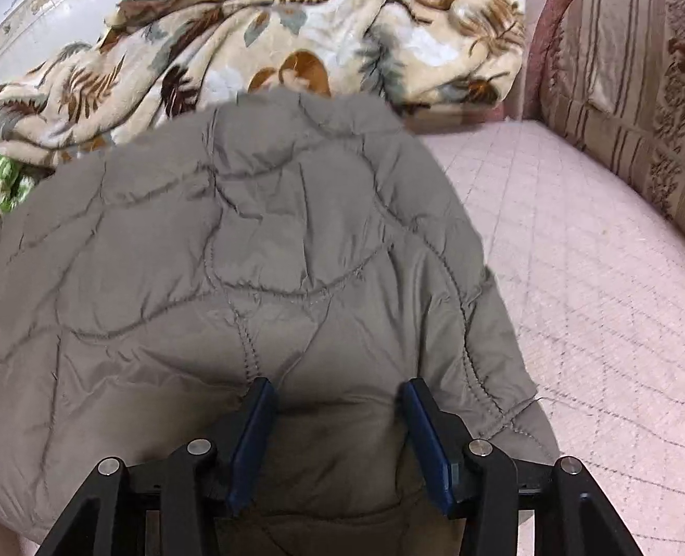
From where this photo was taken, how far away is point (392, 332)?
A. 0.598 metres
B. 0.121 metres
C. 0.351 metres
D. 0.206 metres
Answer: B
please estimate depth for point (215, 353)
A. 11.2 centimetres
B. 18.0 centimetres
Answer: A
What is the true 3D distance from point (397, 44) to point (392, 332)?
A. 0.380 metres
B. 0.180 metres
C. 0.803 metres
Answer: A
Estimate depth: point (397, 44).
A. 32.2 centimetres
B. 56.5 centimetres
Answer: A
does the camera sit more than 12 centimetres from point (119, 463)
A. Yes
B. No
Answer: B
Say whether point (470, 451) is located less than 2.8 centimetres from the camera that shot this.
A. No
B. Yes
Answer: A
